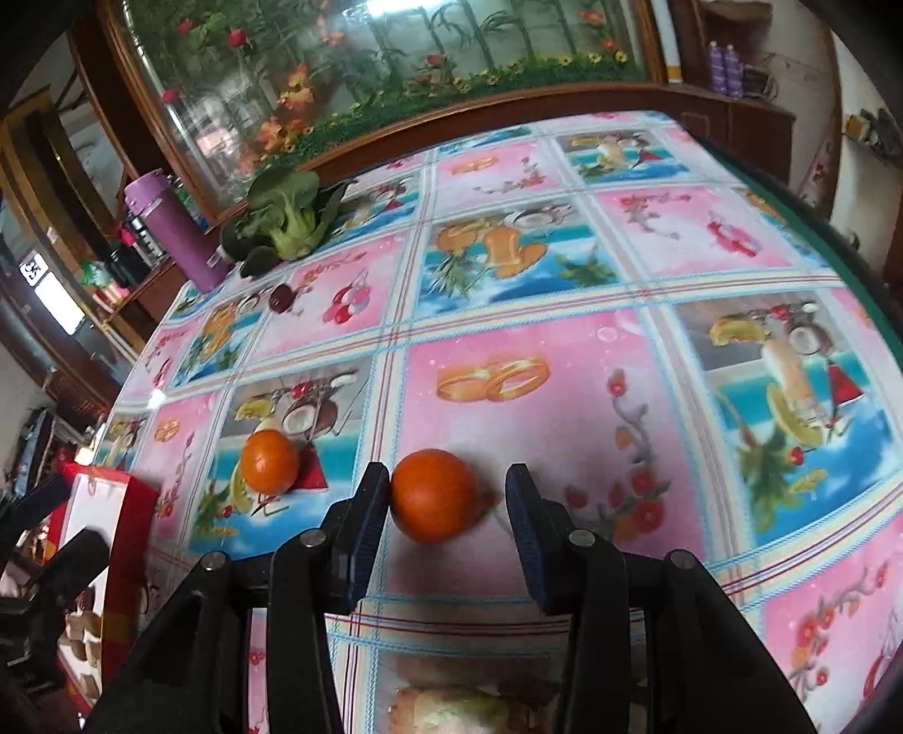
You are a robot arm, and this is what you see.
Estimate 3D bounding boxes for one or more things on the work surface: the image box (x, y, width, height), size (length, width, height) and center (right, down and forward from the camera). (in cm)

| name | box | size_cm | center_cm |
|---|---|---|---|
| orange fruit | [391, 449, 94, 94] | [2.9, 2.7, 3.3] | [-0.3, 4.7, 11.4] |

